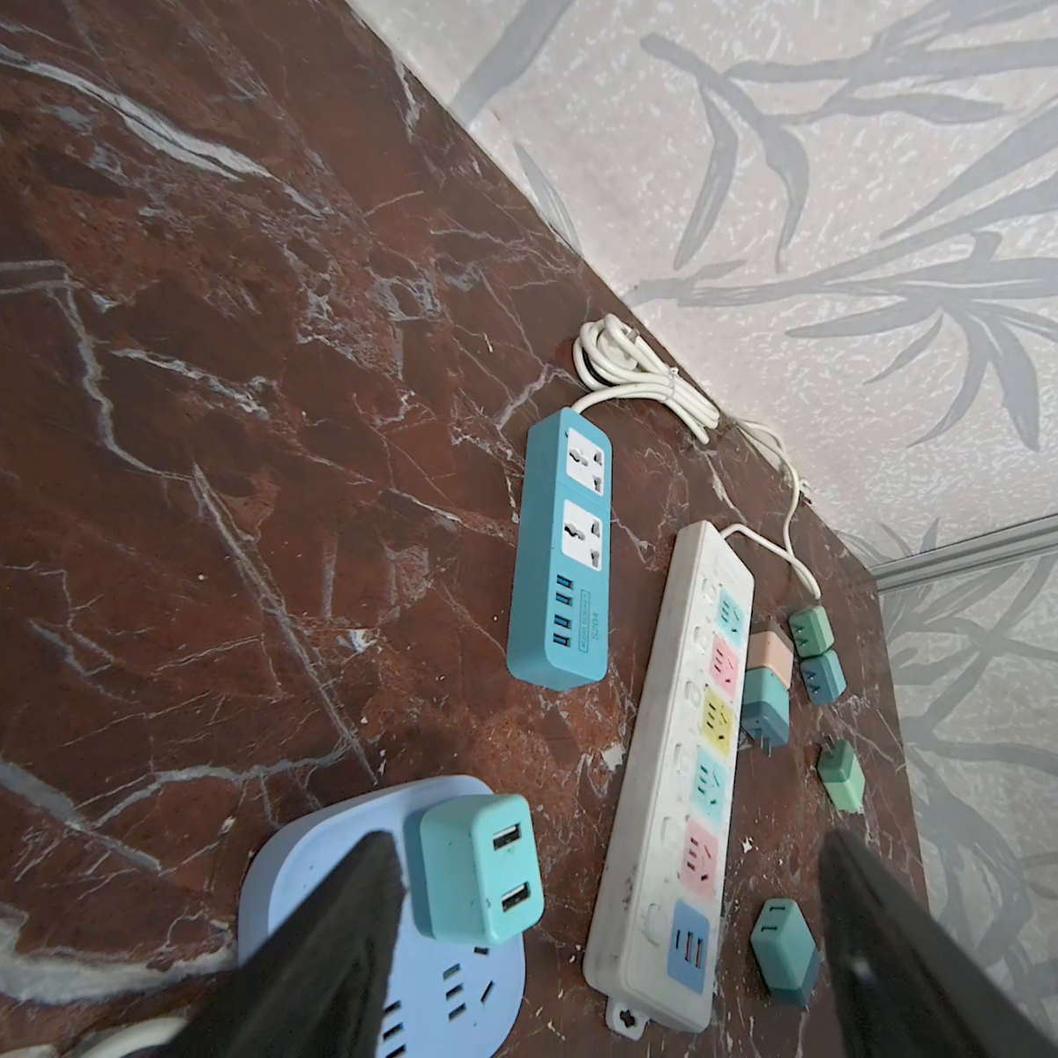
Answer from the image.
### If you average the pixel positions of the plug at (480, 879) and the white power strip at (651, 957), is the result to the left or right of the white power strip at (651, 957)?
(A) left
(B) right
(A)

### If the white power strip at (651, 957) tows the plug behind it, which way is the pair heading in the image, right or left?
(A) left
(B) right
(B)

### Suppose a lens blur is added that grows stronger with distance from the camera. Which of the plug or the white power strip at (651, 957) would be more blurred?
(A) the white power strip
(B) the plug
(A)

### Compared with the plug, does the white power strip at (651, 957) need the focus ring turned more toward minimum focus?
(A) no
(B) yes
(A)

